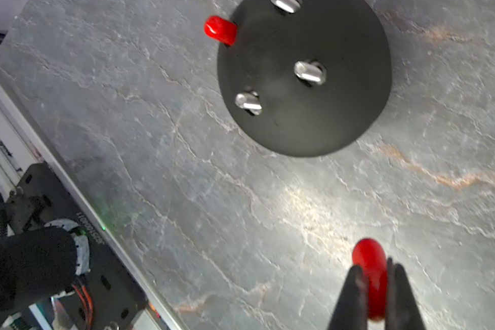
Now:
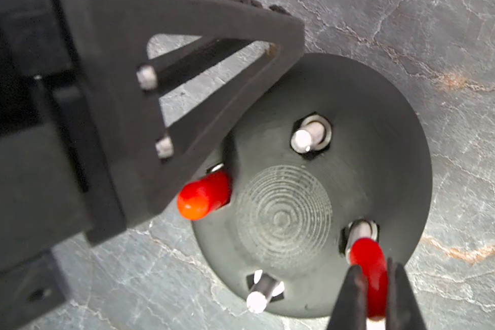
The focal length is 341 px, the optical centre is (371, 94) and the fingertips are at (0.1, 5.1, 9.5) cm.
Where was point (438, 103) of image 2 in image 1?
[425, 53]
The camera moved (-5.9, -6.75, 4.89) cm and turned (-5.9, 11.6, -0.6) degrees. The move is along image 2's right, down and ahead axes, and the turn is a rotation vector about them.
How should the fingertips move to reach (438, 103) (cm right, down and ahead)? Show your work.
Match in image 1: (425, 53)
Lens distortion: small
With the camera's turn undone = (425, 53) rotated by (5.9, -11.6, 0.6) degrees = (356, 18)
Parallax in y = 18 - 103 = -85 px
Pixels from centre = 18 - 94 = -76 px
Depth = (focal length · move down - pixels from centre · move ahead) / parallax = (341 · (-6.75) - (-76) · 4.89) / (-85) = (-2301.75 - (-371.64)) / (-85) = -1930.11 / (-85) = 22.7 cm
Right of the camera = (x - centre x) · depth / focal length = (438 - 371) · 22.7 / 341 = 4.5 cm
Down from the camera = (y - centre y) · depth / focal length = (103 - 94) · 22.7 / 341 = 0.6 cm
From the fingertips = (right, down, depth) - fingertips = (4.5, 0.6, 22.7) - (0.1, 5.1, 9.5) = (4.4, -4.5, 13.2) cm
Would closing now pinch that exact spot? no
